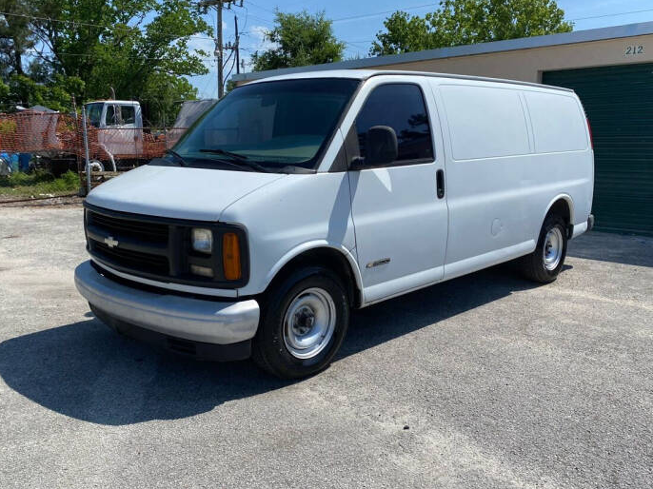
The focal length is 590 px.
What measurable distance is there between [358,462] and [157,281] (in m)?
1.73

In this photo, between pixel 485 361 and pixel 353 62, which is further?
pixel 353 62

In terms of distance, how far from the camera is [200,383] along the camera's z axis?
13.7ft

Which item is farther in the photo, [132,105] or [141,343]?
[132,105]

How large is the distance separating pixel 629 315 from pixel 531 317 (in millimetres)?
1008

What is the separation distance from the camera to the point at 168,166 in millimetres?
4588

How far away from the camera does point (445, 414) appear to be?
376 centimetres

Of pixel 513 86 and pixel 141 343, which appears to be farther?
pixel 513 86

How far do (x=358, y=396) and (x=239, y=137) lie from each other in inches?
85.1

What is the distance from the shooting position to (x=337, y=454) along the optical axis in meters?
3.30

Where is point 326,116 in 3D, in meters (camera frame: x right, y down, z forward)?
(0.00, -0.95, 4.41)

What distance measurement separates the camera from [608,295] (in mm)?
6563

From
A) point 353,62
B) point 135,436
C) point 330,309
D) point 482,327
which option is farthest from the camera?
point 353,62

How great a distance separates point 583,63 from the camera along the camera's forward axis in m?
11.1

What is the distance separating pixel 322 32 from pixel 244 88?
39890 millimetres

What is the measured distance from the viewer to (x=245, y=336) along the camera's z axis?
3.70m

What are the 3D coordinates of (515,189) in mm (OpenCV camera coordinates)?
(1903, -551, 5955)

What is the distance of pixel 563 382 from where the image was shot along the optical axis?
4239 mm

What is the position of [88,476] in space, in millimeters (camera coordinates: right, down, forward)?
(-1225, 1191, 3065)

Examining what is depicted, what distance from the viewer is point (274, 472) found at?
3.11 m

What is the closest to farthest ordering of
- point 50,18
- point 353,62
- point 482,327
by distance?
1. point 482,327
2. point 353,62
3. point 50,18

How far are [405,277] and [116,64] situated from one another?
39.1 m

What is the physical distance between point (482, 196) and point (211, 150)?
8.19 feet
